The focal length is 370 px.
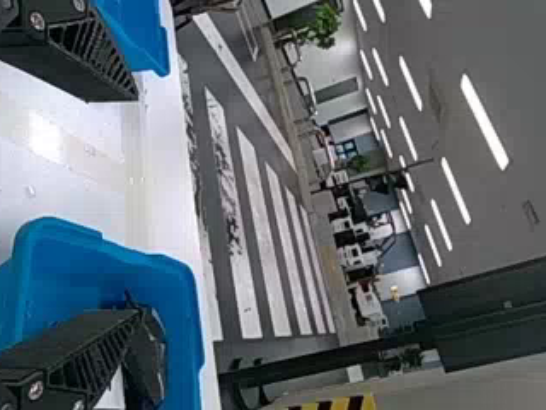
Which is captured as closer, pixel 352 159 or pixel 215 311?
pixel 215 311

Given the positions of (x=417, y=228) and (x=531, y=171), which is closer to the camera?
(x=531, y=171)

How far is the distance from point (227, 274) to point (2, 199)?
242.4 cm

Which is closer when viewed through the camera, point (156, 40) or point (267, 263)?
point (156, 40)

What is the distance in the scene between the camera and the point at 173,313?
1.456 feet

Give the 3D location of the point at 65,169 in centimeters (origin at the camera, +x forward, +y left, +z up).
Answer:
(41.9, 23.6, 4.0)

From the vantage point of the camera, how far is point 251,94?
5.357m

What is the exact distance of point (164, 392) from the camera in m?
0.373

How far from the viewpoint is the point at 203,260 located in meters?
2.399

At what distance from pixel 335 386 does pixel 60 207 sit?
2.583 metres

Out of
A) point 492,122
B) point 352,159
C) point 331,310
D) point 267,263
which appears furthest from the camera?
point 352,159

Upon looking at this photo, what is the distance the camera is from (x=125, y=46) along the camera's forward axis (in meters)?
0.510

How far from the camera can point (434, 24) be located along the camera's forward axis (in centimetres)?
509.9

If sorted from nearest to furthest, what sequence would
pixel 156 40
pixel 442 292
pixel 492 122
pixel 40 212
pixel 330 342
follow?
pixel 40 212
pixel 156 40
pixel 442 292
pixel 492 122
pixel 330 342

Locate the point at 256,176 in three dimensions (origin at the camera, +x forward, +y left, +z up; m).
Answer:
(4.267, 0.187, 0.324)

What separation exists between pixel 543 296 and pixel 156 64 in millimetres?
1598

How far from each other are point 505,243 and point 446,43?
277.3 centimetres

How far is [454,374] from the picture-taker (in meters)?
2.178

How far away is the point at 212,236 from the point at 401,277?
787.4cm

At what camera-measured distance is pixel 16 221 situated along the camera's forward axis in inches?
13.31

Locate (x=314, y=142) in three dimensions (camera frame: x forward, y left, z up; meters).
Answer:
(8.162, -0.918, 1.373)

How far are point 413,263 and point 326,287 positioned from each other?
3569mm

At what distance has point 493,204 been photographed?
16.088 feet
